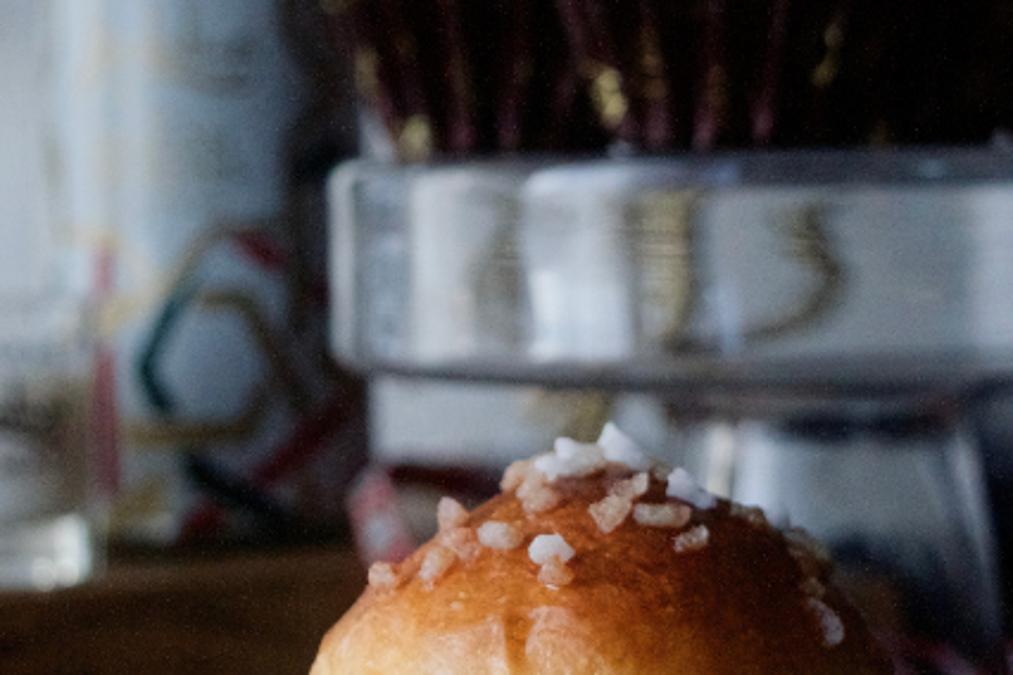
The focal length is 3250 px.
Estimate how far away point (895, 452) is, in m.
0.67
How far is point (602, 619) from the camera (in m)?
0.41
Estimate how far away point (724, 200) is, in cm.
56.6
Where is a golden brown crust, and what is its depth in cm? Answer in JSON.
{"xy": [598, 654], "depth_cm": 41.2}
